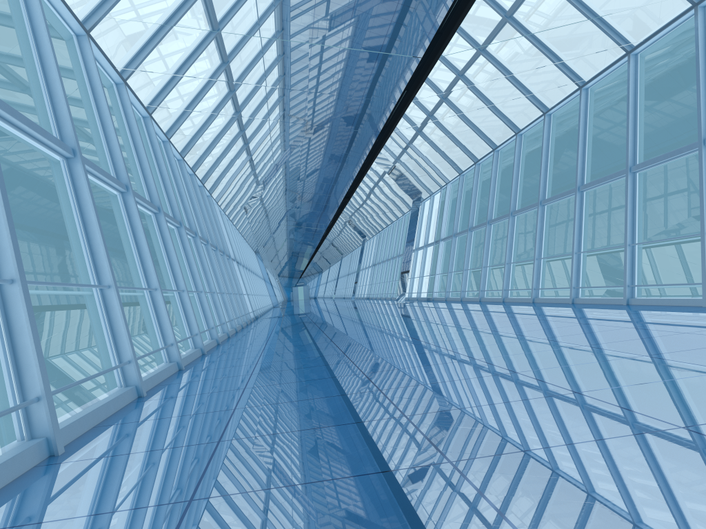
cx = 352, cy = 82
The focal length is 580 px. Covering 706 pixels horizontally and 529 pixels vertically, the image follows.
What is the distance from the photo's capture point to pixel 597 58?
10982 millimetres

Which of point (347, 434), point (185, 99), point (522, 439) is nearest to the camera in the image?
point (522, 439)

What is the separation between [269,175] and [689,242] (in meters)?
31.4

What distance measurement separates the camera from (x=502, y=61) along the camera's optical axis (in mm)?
9153

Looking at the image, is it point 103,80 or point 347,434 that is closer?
point 347,434

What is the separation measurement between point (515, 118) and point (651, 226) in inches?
1062

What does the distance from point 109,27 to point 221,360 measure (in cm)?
466

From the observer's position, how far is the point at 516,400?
3.32m

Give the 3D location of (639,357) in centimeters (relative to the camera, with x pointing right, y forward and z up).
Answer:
(214, 435, -205)

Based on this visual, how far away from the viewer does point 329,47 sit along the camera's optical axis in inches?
311

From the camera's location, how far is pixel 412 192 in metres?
23.5

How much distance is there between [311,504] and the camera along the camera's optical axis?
6.63 feet

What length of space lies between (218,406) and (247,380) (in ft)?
4.24

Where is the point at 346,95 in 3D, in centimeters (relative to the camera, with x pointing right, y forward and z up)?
(-11, 969, -21)

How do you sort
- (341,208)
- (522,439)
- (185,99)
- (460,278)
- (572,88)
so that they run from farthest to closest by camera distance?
(460,278) > (341,208) > (572,88) > (185,99) > (522,439)

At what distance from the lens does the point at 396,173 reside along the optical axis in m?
17.3

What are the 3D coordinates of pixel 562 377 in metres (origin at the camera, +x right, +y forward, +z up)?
(1.39, 3.86, -1.96)

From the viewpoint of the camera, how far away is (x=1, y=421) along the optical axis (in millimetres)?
24336

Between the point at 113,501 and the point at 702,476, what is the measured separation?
2.14 m

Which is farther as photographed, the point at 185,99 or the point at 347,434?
the point at 185,99

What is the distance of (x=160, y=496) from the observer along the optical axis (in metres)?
2.28

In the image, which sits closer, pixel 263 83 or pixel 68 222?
pixel 263 83

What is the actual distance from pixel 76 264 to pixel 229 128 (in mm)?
14216
